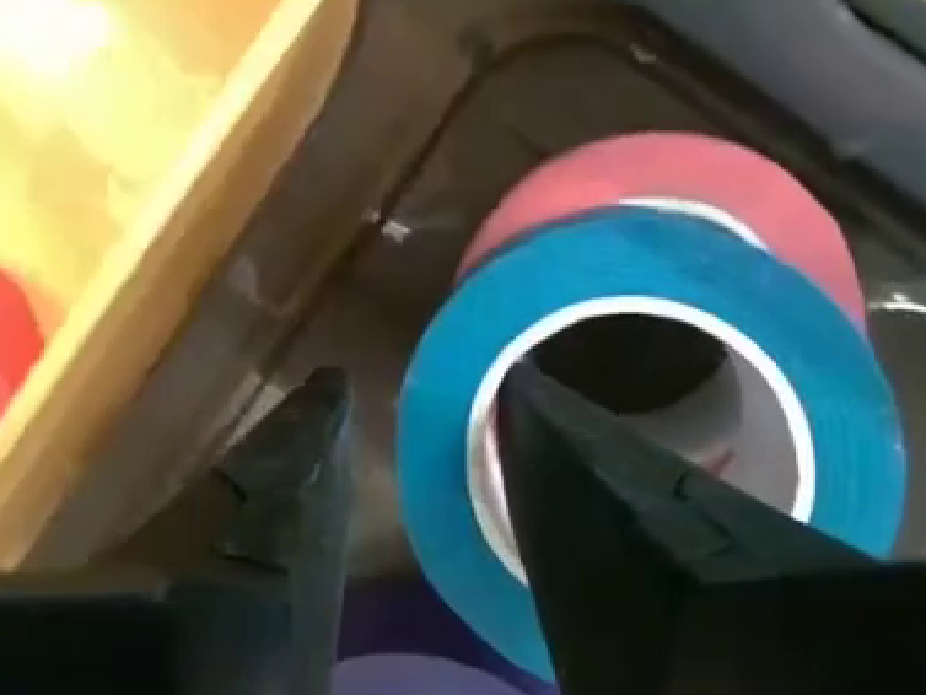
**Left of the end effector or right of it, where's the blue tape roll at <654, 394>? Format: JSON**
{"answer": "right"}

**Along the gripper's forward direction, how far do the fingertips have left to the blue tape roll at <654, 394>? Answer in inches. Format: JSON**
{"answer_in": 1}

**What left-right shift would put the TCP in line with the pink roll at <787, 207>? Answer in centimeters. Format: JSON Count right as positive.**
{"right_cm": 5}

